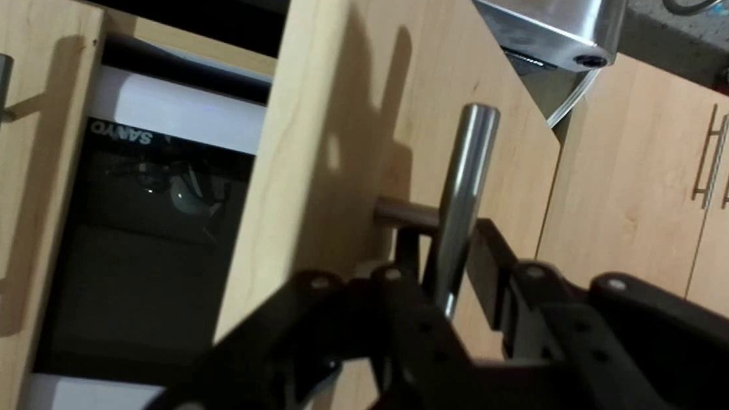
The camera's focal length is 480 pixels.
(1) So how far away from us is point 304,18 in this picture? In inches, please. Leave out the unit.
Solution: 5.0
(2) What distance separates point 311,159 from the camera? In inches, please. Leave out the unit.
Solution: 5.0
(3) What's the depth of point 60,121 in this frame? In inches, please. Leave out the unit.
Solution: 13.0
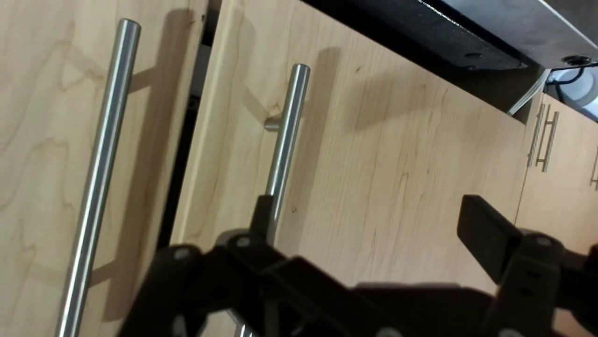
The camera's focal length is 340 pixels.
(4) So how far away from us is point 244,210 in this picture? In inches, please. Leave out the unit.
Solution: 9.0
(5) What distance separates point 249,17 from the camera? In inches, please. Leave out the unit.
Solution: 8.6
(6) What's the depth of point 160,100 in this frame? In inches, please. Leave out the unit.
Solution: 8.9
